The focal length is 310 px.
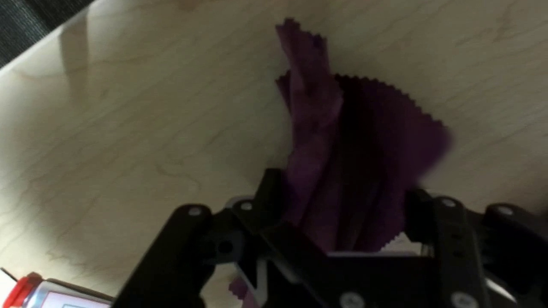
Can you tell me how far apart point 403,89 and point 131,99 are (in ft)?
0.418

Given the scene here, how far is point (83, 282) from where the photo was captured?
0.182 m

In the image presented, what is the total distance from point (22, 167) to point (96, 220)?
4.3cm

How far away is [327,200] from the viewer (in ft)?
0.504

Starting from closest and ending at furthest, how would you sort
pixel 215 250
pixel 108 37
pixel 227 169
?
pixel 215 250 < pixel 108 37 < pixel 227 169

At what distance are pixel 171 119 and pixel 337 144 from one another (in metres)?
0.079

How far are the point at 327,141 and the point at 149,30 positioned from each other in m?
0.091

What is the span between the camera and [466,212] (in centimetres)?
12.0

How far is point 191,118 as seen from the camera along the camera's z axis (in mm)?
150

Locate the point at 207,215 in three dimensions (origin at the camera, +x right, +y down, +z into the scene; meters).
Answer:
(-0.025, 0.022, 0.115)

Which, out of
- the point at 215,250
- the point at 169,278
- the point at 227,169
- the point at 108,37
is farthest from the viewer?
the point at 227,169

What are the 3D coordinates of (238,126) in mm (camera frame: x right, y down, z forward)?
(-18, -14, 152)

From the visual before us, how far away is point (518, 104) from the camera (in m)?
0.155

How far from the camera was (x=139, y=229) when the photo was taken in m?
0.171

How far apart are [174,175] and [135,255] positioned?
0.184ft

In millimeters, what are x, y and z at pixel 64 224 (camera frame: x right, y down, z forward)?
(-113, 37, 168)

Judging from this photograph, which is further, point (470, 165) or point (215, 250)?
point (470, 165)

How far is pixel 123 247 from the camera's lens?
175 mm

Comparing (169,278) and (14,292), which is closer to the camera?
(169,278)

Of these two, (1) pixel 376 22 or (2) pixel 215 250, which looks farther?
(1) pixel 376 22

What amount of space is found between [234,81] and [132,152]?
62 millimetres

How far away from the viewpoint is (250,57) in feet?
0.460

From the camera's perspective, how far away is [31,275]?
177mm
